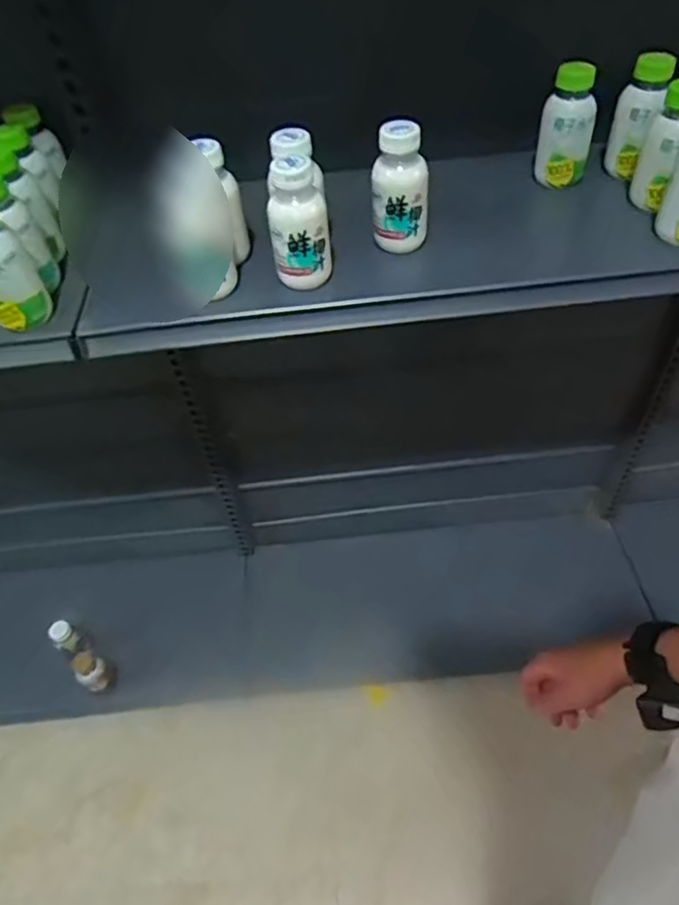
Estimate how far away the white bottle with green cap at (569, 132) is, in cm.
72.9
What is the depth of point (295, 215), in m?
0.60
